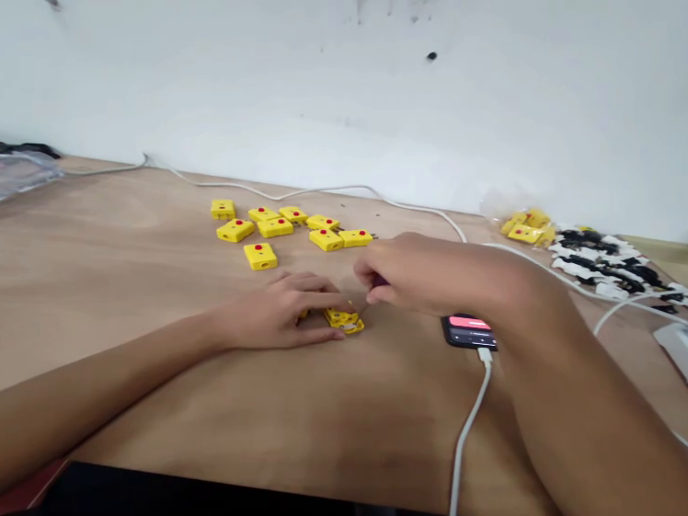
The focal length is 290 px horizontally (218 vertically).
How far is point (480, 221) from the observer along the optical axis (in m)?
0.594

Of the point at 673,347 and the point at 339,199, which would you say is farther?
the point at 339,199

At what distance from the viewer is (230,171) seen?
639 millimetres

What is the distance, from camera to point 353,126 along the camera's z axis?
1.810 feet

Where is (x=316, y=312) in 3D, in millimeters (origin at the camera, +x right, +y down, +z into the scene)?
(-32, 86, 342)

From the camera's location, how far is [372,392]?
0.258 meters

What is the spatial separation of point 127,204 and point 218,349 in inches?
16.74

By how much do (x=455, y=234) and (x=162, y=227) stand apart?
0.493 meters

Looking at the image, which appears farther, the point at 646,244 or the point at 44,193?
the point at 646,244

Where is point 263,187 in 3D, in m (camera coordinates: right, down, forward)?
(-0.165, -0.189, 0.618)

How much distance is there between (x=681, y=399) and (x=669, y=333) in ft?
0.343

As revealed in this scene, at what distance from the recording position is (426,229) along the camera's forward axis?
544 mm

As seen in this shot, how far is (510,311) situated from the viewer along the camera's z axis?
13.7 centimetres

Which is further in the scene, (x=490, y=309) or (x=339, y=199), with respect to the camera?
(x=339, y=199)

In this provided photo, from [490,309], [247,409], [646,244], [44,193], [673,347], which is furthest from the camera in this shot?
[646,244]

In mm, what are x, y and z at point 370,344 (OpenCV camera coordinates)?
(30, 124, 308)

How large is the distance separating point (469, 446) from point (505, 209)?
21.90 inches

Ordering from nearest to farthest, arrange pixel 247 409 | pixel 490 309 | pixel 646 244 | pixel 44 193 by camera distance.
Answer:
pixel 490 309 → pixel 247 409 → pixel 44 193 → pixel 646 244

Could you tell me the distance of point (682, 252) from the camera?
62.5 cm

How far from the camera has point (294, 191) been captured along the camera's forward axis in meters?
0.614

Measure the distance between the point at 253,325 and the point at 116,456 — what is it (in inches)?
5.92

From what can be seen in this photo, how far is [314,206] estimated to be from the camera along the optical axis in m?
0.572

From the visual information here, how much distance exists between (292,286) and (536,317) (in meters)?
0.214
